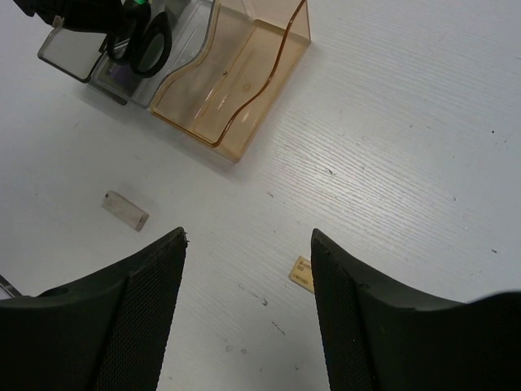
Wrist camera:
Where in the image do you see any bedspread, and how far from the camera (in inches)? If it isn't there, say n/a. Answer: n/a
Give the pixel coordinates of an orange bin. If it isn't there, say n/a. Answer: x=232, y=81
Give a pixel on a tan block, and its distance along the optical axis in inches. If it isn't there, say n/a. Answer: x=303, y=273, 11.6 inches
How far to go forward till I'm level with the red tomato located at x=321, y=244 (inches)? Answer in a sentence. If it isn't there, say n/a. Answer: n/a
